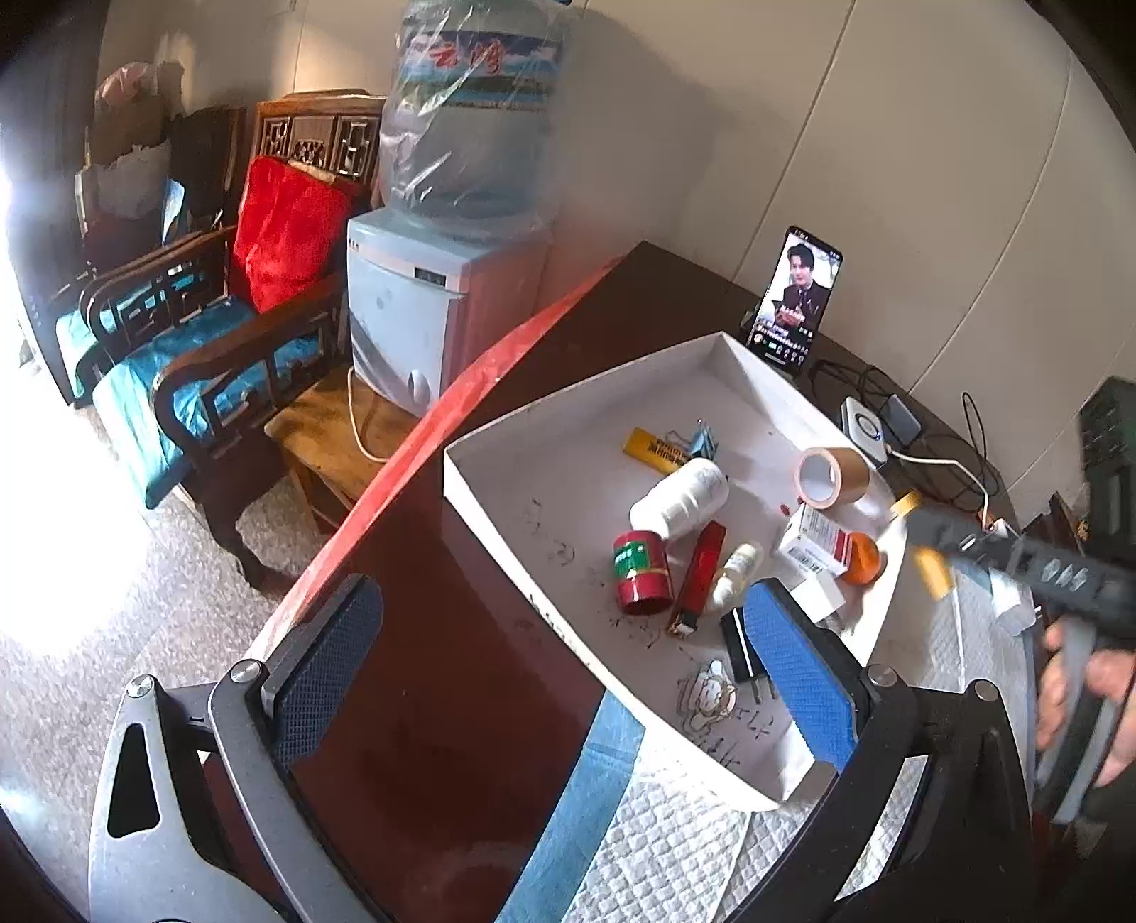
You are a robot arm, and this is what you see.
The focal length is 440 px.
A rope from the camera is just long enough to reach the phone located at (794, 299). Would it reach the orange cap located at (862, 558) too?
=> yes
Were the photo printed and hung upside down on a wall, which of the red lighter located at (700, 579) or the white charger located at (865, 425) would be seen nearer the floor?
=> the white charger
After turning the printed photo 180 degrees, which side of the orange cap located at (862, 558) is the red can located at (640, 571) on, right or left?
=> right
If this photo were mirrored left-to-right, would the orange cap located at (862, 558) then appear to the right of the white bottle located at (681, 497)?
=> no
If the image were flipped only top to bottom, which side of the white bottle located at (681, 497) would the white charger located at (865, 425) be on, left or right?
=> right
